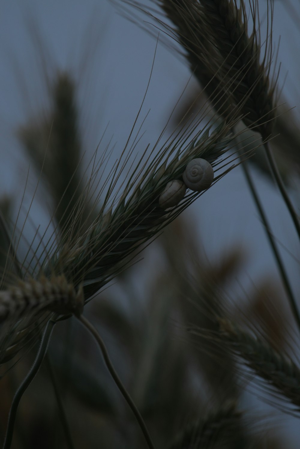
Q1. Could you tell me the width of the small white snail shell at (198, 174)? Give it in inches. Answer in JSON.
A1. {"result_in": 0.5}

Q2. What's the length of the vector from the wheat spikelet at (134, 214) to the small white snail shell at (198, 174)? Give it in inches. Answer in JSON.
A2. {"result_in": 1.3}

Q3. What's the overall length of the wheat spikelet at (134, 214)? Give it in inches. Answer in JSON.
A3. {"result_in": 3.4}

